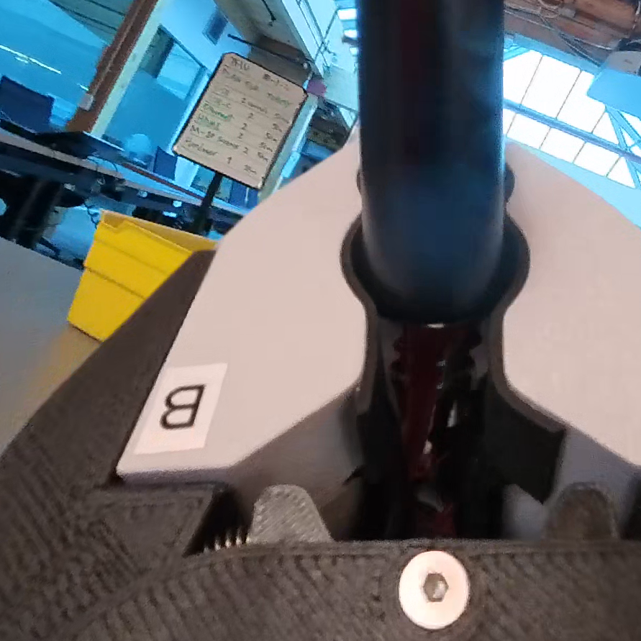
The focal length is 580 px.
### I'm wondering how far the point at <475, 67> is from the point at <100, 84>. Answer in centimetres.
513.7 cm

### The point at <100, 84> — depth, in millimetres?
4589 mm

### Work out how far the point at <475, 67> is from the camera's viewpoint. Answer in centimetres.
7.0 cm

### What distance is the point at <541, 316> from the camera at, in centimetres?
7.8 cm

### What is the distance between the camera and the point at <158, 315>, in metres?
0.090 m

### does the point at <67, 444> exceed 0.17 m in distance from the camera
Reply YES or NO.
NO

